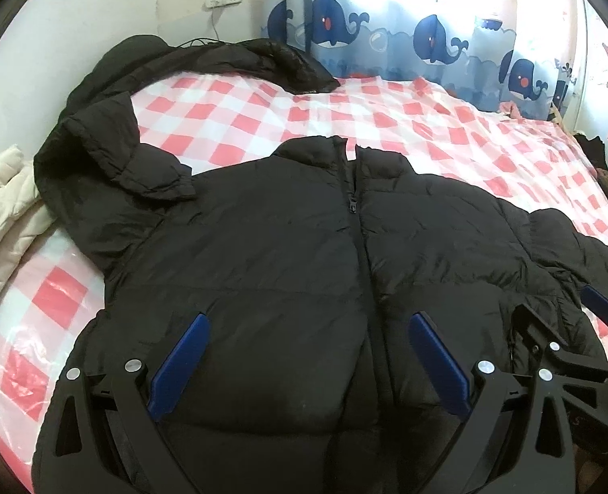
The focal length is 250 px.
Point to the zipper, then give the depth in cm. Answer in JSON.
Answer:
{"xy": [353, 203], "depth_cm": 33.9}

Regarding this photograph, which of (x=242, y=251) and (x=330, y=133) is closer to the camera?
(x=242, y=251)

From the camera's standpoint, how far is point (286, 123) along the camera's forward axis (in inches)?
20.96

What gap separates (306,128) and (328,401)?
0.542 meters

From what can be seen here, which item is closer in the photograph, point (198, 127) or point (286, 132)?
point (198, 127)

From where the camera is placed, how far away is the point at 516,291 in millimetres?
196

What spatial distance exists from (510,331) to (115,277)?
401mm

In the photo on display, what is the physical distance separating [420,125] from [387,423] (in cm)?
66.0

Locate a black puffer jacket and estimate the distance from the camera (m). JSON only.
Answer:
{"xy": [269, 256], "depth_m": 0.230}

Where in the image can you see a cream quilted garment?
[8, 208]

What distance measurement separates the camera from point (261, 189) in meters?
0.324

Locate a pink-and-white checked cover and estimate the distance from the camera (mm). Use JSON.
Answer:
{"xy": [349, 111], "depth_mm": 569}

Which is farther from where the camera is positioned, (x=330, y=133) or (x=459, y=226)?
(x=330, y=133)

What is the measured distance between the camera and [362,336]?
6.35 inches

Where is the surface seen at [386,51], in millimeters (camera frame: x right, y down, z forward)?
(312, -741, 682)

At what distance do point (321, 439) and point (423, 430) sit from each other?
0.064m

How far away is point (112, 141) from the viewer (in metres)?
0.204

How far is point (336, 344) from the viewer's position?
15.8cm

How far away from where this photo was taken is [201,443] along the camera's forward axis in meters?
0.109

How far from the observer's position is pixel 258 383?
0.140m

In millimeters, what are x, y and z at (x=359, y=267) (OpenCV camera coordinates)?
(55, 20, 238)
